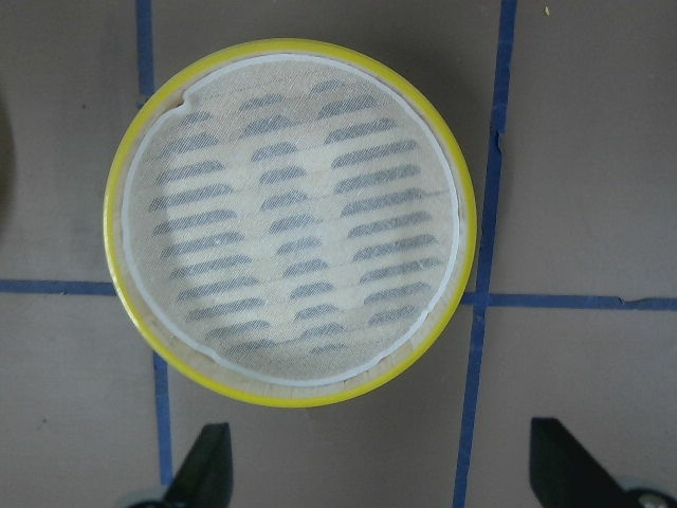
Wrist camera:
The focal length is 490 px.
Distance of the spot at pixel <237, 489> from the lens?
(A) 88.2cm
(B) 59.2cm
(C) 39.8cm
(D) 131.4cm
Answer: (C) 39.8cm
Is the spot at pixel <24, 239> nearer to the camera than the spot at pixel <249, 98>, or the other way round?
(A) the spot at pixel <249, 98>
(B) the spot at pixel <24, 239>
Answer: (A) the spot at pixel <249, 98>
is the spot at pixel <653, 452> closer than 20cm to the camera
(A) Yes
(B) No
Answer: (B) No
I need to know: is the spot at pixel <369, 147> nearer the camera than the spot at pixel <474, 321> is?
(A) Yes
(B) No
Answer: (A) Yes
